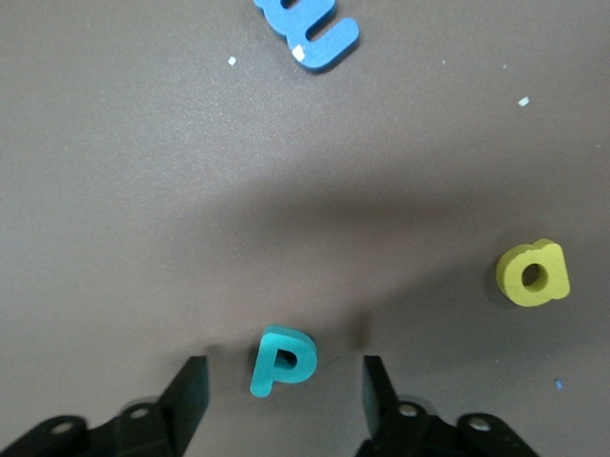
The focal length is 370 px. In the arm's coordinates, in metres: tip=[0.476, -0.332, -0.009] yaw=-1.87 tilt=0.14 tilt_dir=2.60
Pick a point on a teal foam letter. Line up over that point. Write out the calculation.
Teal foam letter: at (284, 359)
Going straight down, the gripper lands at: (284, 372)
Error right in the image ≈ 0.000 m
Error up in the image ≈ 0.009 m
Image right, in the arm's axes = (cos(yaw), sin(yaw)) = (cos(-1.87), sin(-1.87)) = (-0.295, -0.956)
Image up, in the arm's axes = (-sin(yaw), cos(yaw)) = (0.956, -0.295)
Move = error right * image right + error up * image up = 0.000 * (-0.295, -0.956) + 0.009 * (0.956, -0.295) = (0.009, -0.003) m
Goal = tip + move = (0.476, -0.332) + (0.009, -0.003) = (0.485, -0.335) m
Length of the move = sqrt(0.009^2 + (-0.003)^2) = 0.009 m
Lined up before the move (within 0.02 m)? 0.009 < 0.02, so yes
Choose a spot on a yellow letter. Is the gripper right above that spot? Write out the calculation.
Yellow letter: at (534, 273)
Going straight down, the gripper lands at: (284, 372)
Error right in the image ≈ 0.104 m
Error up in the image ≈ 0.045 m
Image right, in the arm's axes = (cos(yaw), sin(yaw)) = (cos(-1.87), sin(-1.87)) = (-0.295, -0.956)
Image up, in the arm's axes = (-sin(yaw), cos(yaw)) = (0.956, -0.295)
Move = error right * image right + error up * image up = 0.104 * (-0.295, -0.956) + 0.045 * (0.956, -0.295) = (0.012, -0.113) m
Goal = tip + move = (0.476, -0.332) + (0.012, -0.113) = (0.488, -0.445) m
Length of the move = sqrt(0.012^2 + (-0.113)^2) = 0.114 m
Lined up (within 0.02 m)? 0.114 >= 0.02, so no
